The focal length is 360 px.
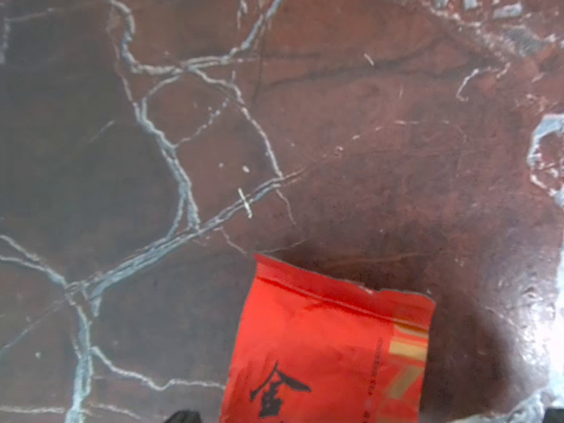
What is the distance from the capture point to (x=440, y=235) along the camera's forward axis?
0.103 m

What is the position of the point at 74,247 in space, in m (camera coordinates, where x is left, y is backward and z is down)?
(0.067, -0.143, 0.012)

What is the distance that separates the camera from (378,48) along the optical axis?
10.5 centimetres

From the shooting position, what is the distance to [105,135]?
0.136m

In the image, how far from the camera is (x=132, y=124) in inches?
5.23

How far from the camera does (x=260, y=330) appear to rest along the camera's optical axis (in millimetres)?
107

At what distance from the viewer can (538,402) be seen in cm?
9.6

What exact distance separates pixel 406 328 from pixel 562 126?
0.237 feet

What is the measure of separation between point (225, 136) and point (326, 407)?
82mm

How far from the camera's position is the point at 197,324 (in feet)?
0.430

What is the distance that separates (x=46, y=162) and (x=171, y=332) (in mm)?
68

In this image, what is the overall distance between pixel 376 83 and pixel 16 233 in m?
0.132

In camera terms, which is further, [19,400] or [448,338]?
[19,400]

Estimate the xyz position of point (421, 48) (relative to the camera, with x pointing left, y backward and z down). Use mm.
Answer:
(-42, -101, -46)

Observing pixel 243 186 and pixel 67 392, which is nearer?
pixel 243 186

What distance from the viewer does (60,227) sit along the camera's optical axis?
0.144 metres

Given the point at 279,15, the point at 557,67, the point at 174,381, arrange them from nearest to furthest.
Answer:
1. the point at 557,67
2. the point at 279,15
3. the point at 174,381

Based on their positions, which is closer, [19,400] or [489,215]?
[489,215]

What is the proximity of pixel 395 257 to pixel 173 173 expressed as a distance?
77 millimetres

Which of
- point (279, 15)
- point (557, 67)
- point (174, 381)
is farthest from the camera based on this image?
point (174, 381)

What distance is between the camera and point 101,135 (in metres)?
0.137

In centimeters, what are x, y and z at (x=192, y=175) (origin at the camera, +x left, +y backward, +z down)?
(2.7, -12.8, -1.1)

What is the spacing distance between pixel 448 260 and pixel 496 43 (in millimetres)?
62
